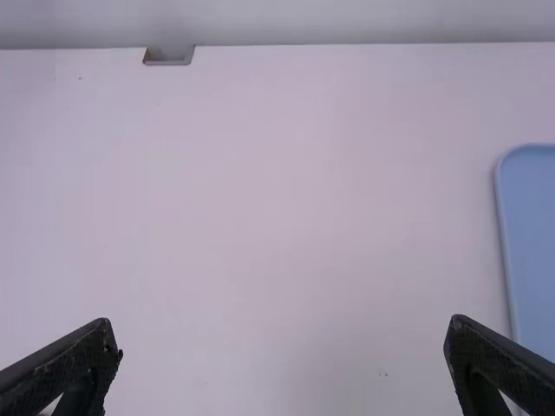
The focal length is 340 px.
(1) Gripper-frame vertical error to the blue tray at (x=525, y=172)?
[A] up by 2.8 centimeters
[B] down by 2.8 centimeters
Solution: [B]
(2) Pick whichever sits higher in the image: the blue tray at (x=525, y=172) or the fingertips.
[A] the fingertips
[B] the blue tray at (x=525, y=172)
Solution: [B]
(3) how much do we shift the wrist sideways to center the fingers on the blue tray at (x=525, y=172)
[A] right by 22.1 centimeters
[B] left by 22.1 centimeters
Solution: [A]
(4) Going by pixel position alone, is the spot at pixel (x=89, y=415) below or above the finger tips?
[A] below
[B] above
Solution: [A]
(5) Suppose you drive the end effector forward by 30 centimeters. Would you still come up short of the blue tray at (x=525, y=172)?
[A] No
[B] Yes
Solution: [A]
